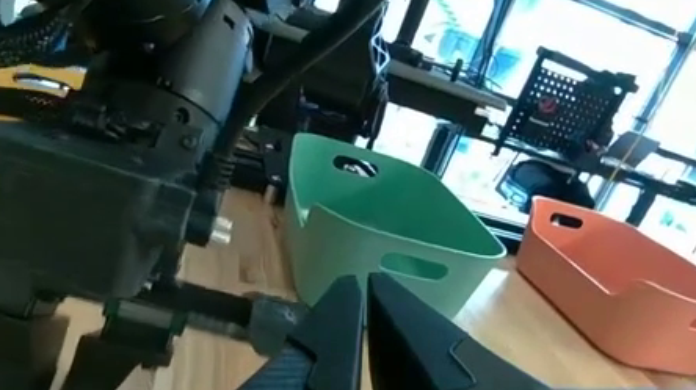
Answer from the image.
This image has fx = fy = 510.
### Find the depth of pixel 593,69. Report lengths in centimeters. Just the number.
220.5

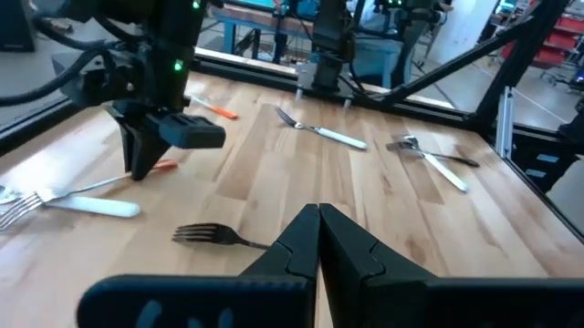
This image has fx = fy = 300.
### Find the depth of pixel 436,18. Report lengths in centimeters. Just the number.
145.3

